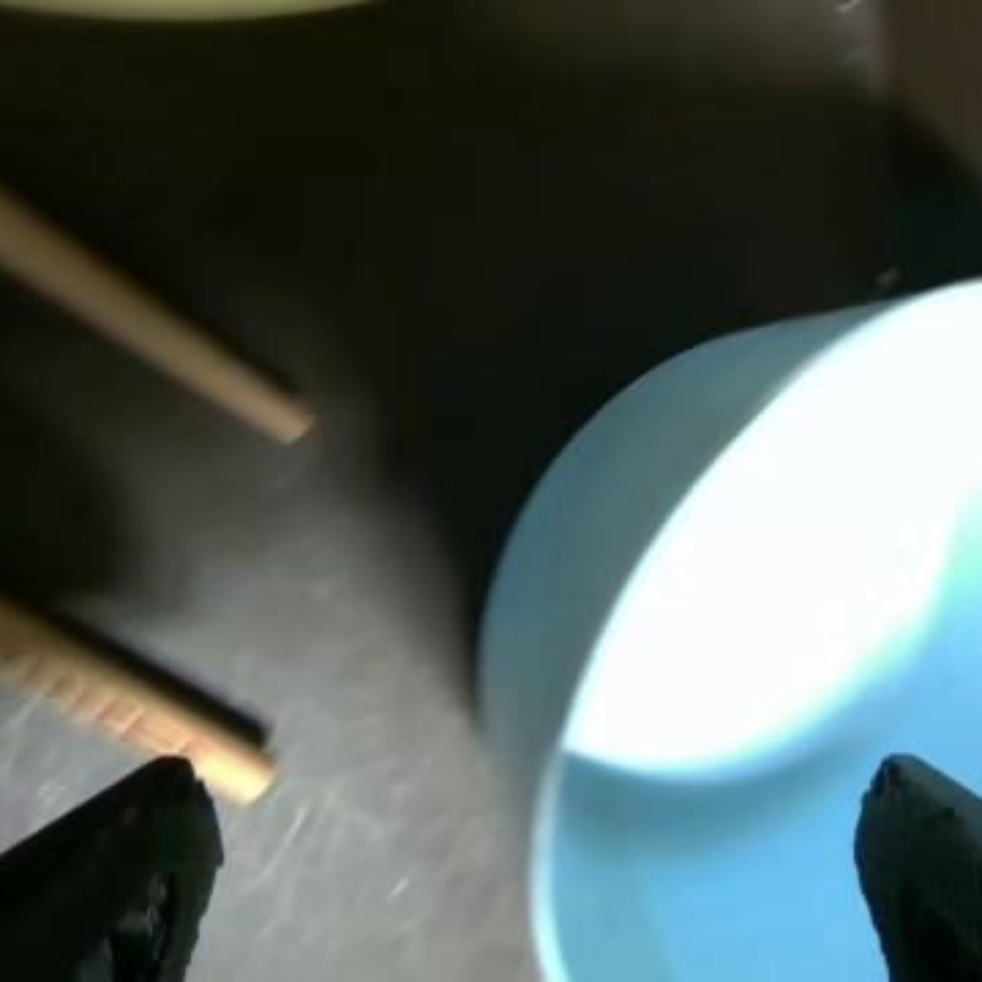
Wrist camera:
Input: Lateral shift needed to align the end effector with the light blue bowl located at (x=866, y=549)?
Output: right 6.2 cm
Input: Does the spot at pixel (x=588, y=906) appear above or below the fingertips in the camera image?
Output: below
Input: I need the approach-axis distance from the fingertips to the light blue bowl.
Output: roughly 6.8 cm
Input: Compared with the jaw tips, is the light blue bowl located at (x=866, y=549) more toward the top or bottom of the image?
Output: top
